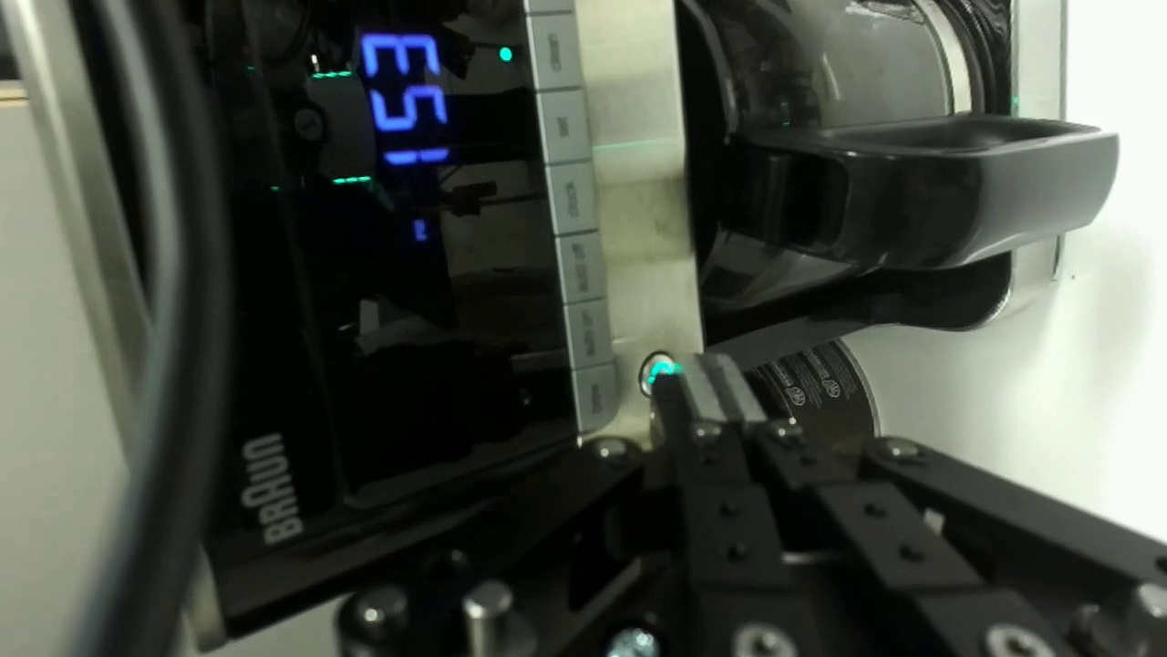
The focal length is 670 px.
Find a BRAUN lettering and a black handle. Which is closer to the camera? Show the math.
BRAUN lettering: pixel (269, 494), depth ≈ 13.4 cm
Black handle: pixel (913, 194), depth ≈ 16.9 cm
Depths: 13.4 < 16.9
Closer: BRAUN lettering
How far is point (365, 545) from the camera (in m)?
0.145
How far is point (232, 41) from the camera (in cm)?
12.3
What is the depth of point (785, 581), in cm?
8.2
